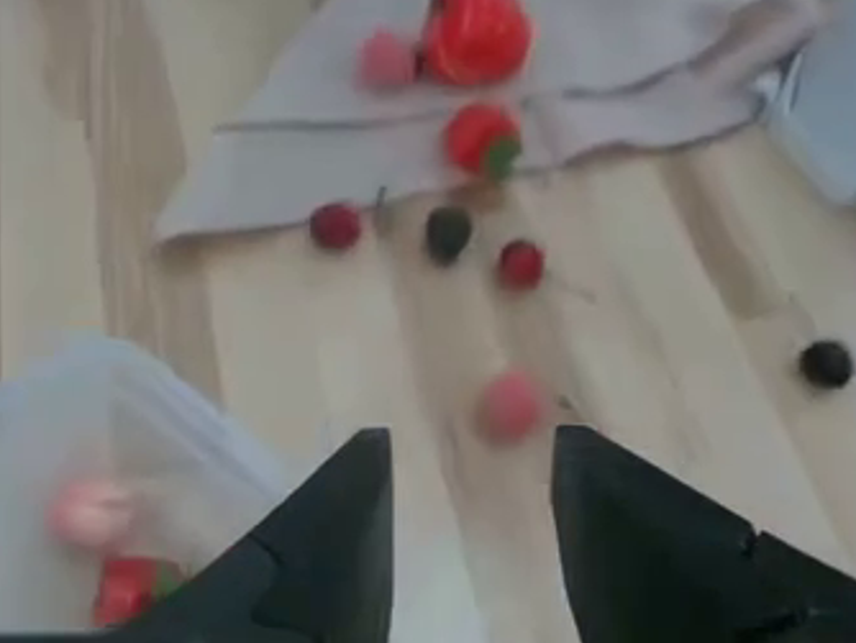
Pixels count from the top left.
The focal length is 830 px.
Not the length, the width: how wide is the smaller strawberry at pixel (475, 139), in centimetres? About 4.0 cm.
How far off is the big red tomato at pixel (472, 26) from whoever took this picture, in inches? About 17.9 in.
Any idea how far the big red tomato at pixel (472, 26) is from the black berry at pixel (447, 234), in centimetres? About 12.4 cm.
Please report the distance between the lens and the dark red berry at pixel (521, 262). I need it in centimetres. About 41.5 cm.
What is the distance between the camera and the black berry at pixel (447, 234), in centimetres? About 41.7 cm.
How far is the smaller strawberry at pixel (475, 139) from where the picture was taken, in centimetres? About 43.7 cm.
